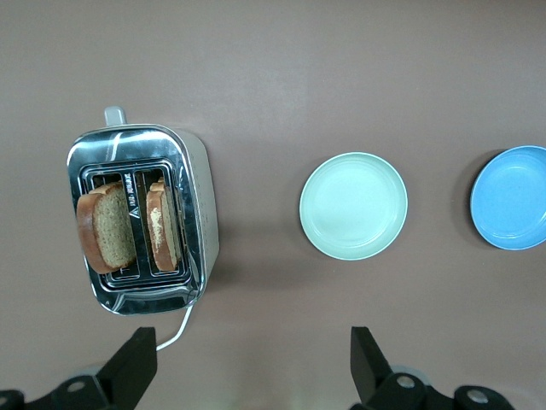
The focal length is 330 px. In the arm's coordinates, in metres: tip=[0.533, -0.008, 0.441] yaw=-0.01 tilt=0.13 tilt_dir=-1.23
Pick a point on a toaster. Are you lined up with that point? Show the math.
Toaster: at (133, 154)
Spot straight below the gripper: (259, 192)
Offset right in the picture ≈ -0.150 m
Offset up in the picture ≈ 0.081 m
Picture right, in the arm's axes = (cos(yaw), sin(yaw)) = (cos(-0.01), sin(-0.01)) = (1.000, -0.010)
Picture up, in the arm's axes = (-sin(yaw), cos(yaw)) = (0.010, 1.000)
Move = offset right * picture right + offset up * picture up = -0.150 * (1.000, -0.010) + 0.081 * (0.010, 1.000) = (-0.149, 0.083) m
Goal = tip + move = (0.533, -0.008) + (-0.149, 0.083) = (0.384, 0.075) m
Distance to move = sqrt((-0.149)^2 + 0.083^2) = 0.171 m
Lined up (within 0.02 m)? 0.171 >= 0.02, so no
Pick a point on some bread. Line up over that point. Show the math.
Bread: at (105, 231)
Spot straight below the gripper: (259, 192)
Offset right in the picture ≈ -0.183 m
Offset up in the picture ≈ -0.008 m
Picture right, in the arm's axes = (cos(yaw), sin(yaw)) = (cos(-0.01), sin(-0.01)) = (1.000, -0.010)
Picture up, in the arm's axes = (-sin(yaw), cos(yaw)) = (0.010, 1.000)
Move = offset right * picture right + offset up * picture up = -0.183 * (1.000, -0.010) + (-0.008) * (0.010, 1.000) = (-0.183, -0.006) m
Goal = tip + move = (0.533, -0.008) + (-0.183, -0.006) = (0.350, -0.014) m
Distance to move = sqrt((-0.183)^2 + (-0.006)^2) = 0.183 m
Lined up before the move (within 0.02 m)? 0.183 >= 0.02, so no
